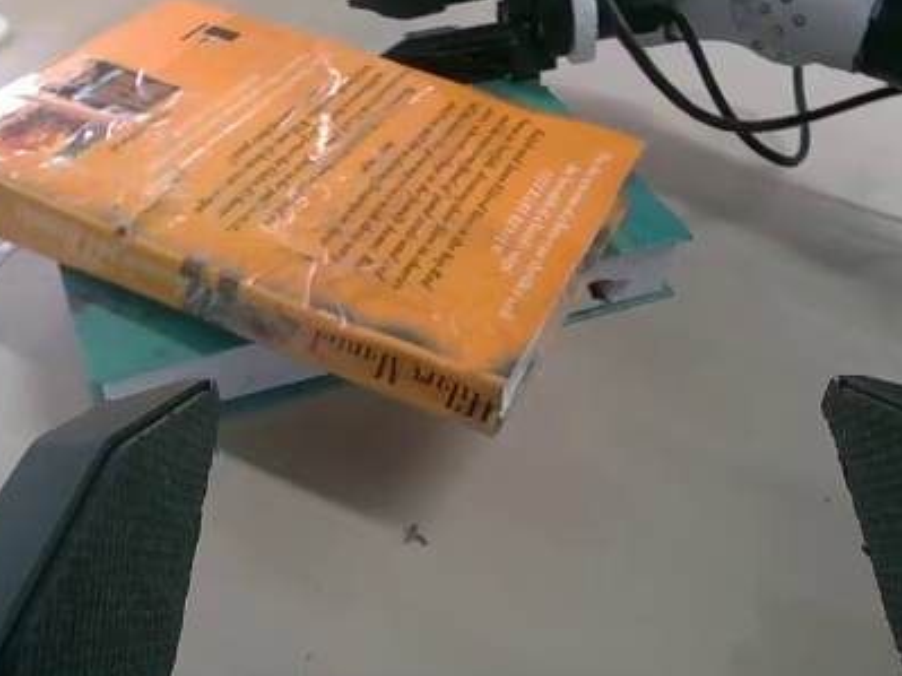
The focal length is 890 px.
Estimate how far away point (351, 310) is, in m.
0.267
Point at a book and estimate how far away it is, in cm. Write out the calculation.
Location: (369, 215)
Edge pixels: (1, 91), (578, 290)
Size in pixels = sqrt((578 - 1)**2 + (290 - 91)**2) = 610 px
Physical size ~ 22.4 cm
Depth = focal length * physical size / size in pixels = 890 * 22.4 / 610 = 32.7 cm
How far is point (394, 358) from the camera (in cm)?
26.1
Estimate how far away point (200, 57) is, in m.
0.362
